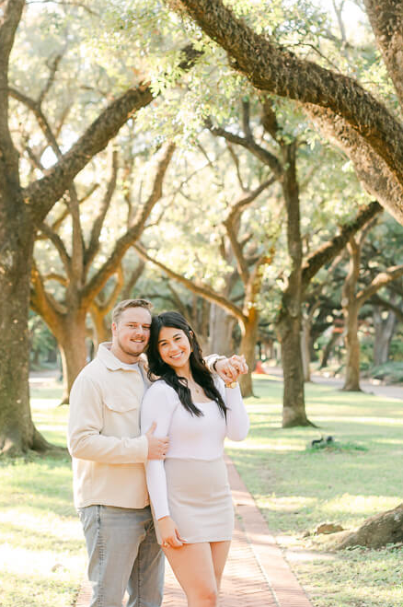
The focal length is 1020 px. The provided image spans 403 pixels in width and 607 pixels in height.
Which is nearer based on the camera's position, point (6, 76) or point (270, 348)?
point (6, 76)

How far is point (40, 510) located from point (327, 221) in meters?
13.4

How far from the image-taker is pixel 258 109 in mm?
21542

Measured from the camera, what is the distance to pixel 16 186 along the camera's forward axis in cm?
1502

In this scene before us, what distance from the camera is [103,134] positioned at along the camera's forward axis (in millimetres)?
15059

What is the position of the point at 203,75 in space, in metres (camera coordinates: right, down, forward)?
(0.02, -2.17, 9.62)

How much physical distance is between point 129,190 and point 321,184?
578 cm

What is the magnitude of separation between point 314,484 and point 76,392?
340 inches

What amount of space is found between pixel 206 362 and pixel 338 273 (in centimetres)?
4210

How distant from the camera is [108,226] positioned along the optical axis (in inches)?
1249

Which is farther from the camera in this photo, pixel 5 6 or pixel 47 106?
pixel 47 106

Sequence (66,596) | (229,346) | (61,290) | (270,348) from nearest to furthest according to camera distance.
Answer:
(66,596) → (229,346) → (61,290) → (270,348)

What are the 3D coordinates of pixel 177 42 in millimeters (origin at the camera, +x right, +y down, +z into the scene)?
(-285, -3045, 11779)

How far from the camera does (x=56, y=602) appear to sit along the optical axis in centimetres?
693

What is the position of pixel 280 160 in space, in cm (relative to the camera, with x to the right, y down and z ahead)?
(157, -285, 2029)

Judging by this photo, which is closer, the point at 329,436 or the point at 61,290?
the point at 329,436

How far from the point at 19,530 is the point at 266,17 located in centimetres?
518

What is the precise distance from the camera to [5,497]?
11.5 m

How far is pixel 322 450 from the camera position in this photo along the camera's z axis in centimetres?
1626

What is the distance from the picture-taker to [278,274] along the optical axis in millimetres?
22280

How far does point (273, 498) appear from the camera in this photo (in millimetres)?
11787

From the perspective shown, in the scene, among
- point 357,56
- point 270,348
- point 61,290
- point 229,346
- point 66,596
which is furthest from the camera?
point 270,348

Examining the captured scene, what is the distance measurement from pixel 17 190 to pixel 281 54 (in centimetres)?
796
